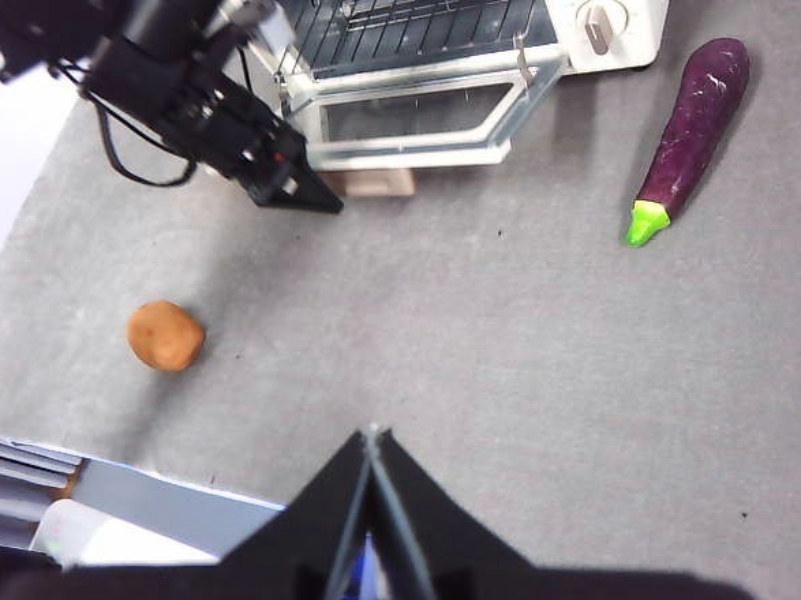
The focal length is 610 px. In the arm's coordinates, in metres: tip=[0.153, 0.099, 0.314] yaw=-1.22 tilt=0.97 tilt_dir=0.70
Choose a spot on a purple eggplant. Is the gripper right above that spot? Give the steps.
Purple eggplant: pixel (718, 67)
Where the gripper would land: (598, 597)
Error right in the image: about 0.144 m
Error up in the image: about 0.332 m
Image right, in the arm's axes = (cos(yaw), sin(yaw)) = (cos(-1.22), sin(-1.22)) = (0.344, -0.939)
Image up, in the arm's axes = (-sin(yaw), cos(yaw)) = (0.939, 0.344)
Move = error right * image right + error up * image up = 0.144 * (0.344, -0.939) + 0.332 * (0.939, 0.344) = (0.361, -0.021) m
New position = tip + move = (0.153, 0.099) + (0.361, -0.021) = (0.514, 0.078) m
Distance to move = sqrt(0.361^2 + (-0.021)^2) = 0.362 m
Lined up (within 0.02 m)? 0.362 >= 0.02, so no
